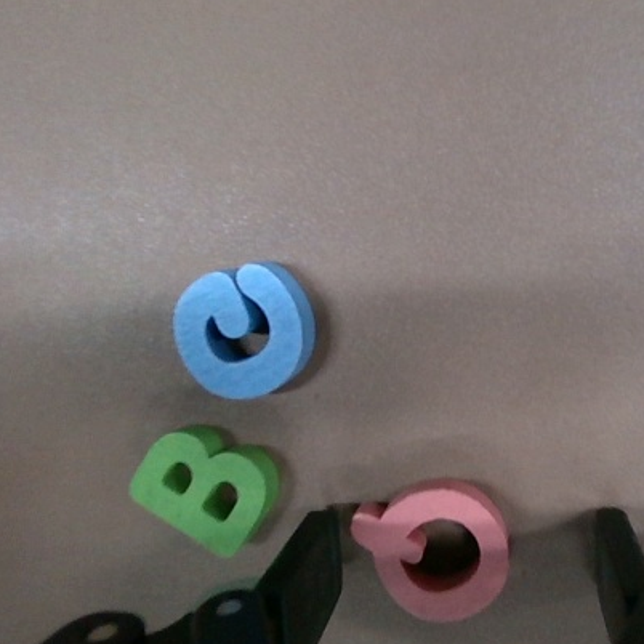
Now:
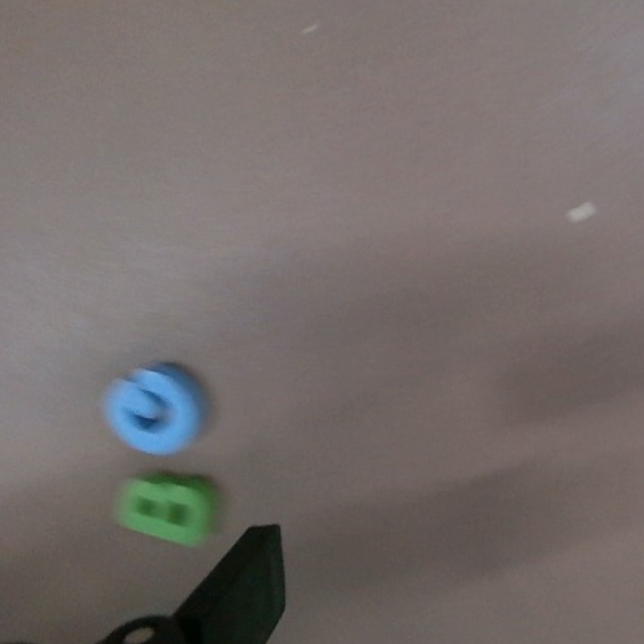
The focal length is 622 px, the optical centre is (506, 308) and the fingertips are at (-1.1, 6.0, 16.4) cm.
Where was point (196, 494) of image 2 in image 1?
[255, 472]
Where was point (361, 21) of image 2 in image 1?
out of view
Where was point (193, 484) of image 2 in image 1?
[255, 457]
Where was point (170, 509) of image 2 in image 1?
[212, 488]
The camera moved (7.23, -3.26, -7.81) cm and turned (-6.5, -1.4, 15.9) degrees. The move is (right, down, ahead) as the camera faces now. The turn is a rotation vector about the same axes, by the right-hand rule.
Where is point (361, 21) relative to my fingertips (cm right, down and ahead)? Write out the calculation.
Match in image 1: out of view, so can't triangulate
Depth: about 20.2 cm
Right of the camera = (x - centre x) * depth / focal length = (361 - 506) * 20.2 / 622 = -4.7 cm
Down from the camera = (y - centre y) * depth / focal length = (21 - 308) * 20.2 / 622 = -9.3 cm
From the fingertips = (right, down, depth) - fingertips = (-4.7, -9.3, 20.2) - (-1.1, 6.0, 16.4) = (-3.6, -15.3, 3.8) cm
Would closing now pinch that exact spot? no
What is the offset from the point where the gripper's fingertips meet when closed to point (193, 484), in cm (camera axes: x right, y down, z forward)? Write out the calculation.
Match in image 1: (255, 457)
Lens distortion: small
With the camera's turn undone = (255, 457) rotated by (6.5, 1.4, -15.9) degrees = (318, 442)
Parallax in x = 318 - 193 = 125 px
Pixels from centre = 318 - 506 = -188 px
Depth = (focal length * move right - pixels from centre * move ahead) / parallax = (622 * 7.23 - (-188) * (-7.81)) / 125 = (4497.06 - 1468.28) / 125 = 3028.78 / 125 = 24.2 cm
Right of the camera = (x - centre x) * depth / focal length = (193 - 506) * 24.2 / 622 = -12.2 cm
Down from the camera = (y - centre y) * depth / focal length = (484 - 308) * 24.2 / 622 = 6.8 cm
From the fingertips = (right, down, depth) - fingertips = (-12.2, 6.8, 24.2) - (-1.1, 6.0, 16.4) = (-11.1, 0.8, 7.8) cm
Would closing now pinch that exact spot? no
